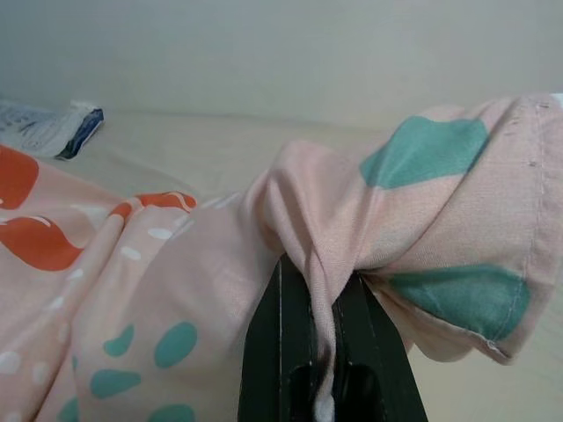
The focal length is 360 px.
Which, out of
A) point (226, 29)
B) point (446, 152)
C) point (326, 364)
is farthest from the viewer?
point (226, 29)

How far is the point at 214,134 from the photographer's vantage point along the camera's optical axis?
89.2 centimetres

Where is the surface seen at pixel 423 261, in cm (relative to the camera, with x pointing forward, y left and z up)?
(8.7, -3.5, -1.3)

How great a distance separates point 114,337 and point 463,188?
11.6cm

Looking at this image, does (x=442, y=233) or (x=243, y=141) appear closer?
(x=442, y=233)

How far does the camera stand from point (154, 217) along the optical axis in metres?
0.176

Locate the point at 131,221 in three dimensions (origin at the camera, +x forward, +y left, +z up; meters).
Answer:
(0.174, 0.073, -0.007)

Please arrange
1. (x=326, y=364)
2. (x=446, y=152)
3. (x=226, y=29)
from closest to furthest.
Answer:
(x=326, y=364), (x=446, y=152), (x=226, y=29)

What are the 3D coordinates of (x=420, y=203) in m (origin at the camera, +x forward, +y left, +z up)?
(0.086, -0.033, 0.001)

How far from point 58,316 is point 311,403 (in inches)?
4.37

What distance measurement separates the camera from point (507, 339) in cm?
8.3

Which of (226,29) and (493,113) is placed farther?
(226,29)

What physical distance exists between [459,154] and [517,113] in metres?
0.023

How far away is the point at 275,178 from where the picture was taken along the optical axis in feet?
0.352

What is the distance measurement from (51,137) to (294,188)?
0.971 m

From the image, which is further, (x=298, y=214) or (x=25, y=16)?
(x=25, y=16)

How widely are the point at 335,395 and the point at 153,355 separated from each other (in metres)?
0.064

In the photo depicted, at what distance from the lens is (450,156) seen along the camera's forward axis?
93mm

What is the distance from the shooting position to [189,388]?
9.9 cm

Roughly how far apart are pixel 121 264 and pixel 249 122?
2.708 ft

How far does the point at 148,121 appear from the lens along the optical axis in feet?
3.032

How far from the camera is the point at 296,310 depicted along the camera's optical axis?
2.93 inches

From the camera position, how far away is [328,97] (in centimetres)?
88.0
